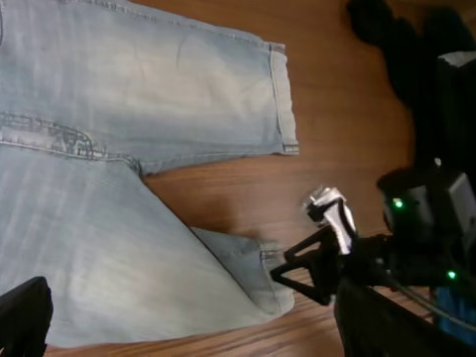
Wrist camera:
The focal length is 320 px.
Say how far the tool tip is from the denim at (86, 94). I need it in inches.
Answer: Roughly 15.1 inches.
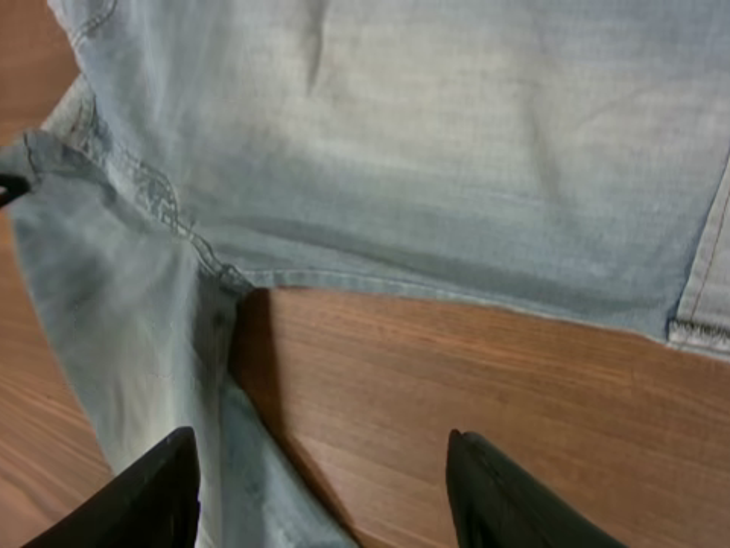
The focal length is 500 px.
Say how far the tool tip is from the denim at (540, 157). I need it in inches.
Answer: Roughly 9.1 inches.
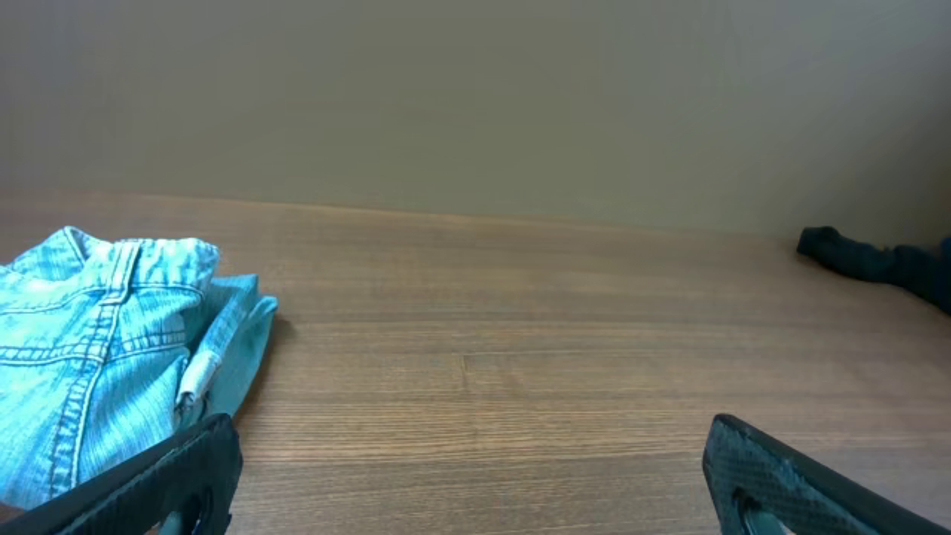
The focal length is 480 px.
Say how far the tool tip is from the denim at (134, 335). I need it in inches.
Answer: Roughly 9.5 inches.
